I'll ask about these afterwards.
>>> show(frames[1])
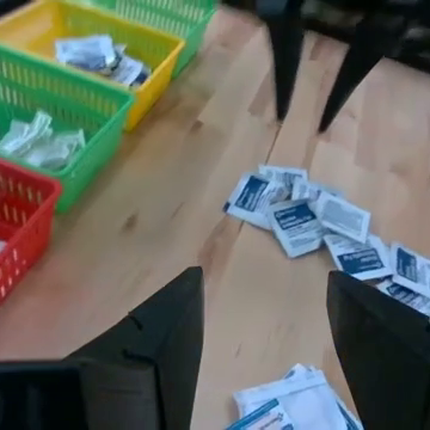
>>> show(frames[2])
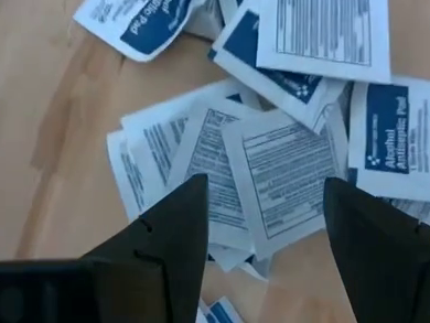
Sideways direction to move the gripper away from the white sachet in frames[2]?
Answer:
left
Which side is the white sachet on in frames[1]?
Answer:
right
